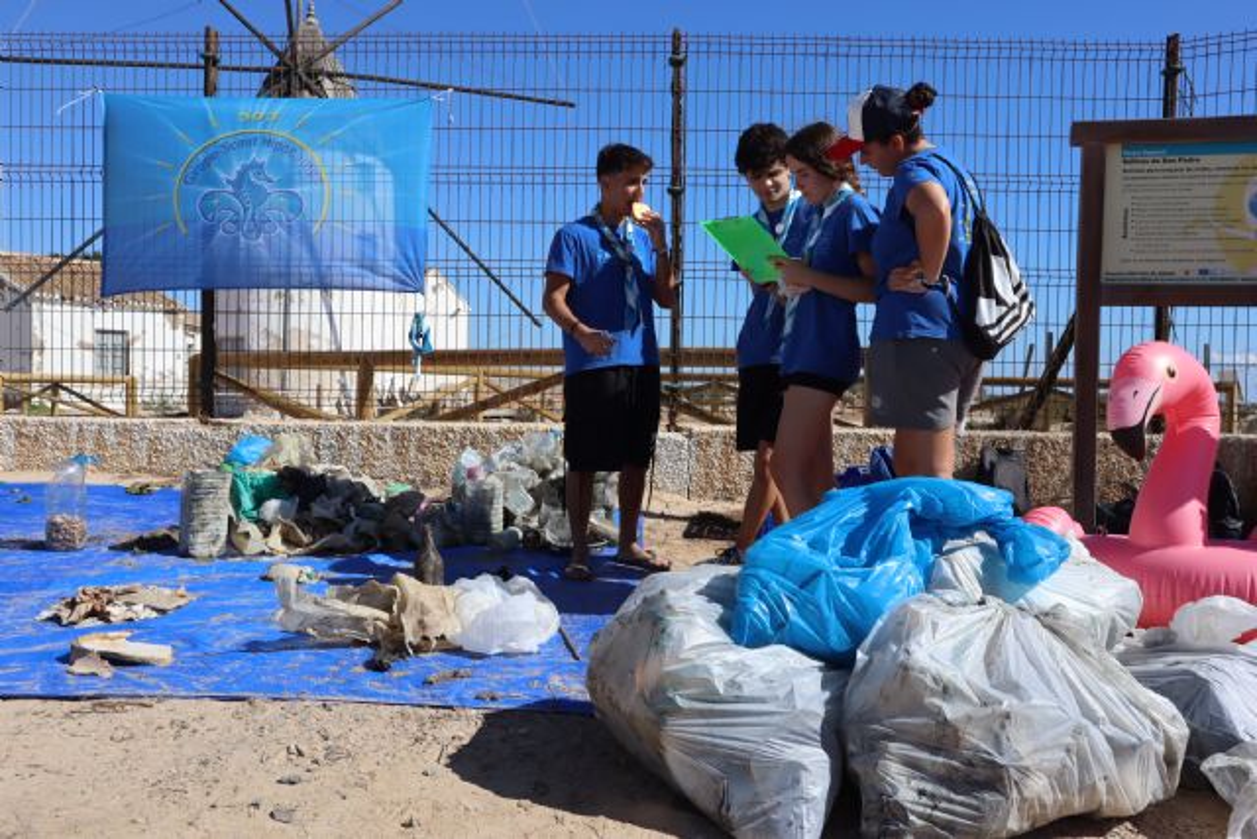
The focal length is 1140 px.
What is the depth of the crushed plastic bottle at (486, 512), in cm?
519.5
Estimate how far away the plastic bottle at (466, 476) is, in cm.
535.9
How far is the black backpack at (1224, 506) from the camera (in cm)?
497.3
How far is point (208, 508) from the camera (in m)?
4.934
